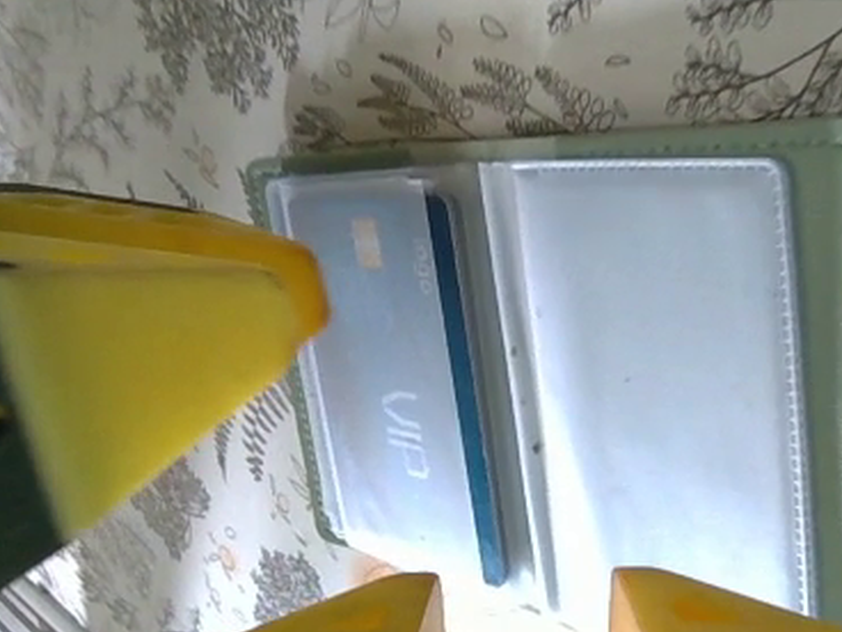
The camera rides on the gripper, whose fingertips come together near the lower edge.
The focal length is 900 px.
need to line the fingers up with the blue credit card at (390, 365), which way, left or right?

left

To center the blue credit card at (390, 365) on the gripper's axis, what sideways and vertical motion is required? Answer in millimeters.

left: 28 mm, down: 31 mm

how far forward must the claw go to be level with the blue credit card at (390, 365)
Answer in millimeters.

101 mm

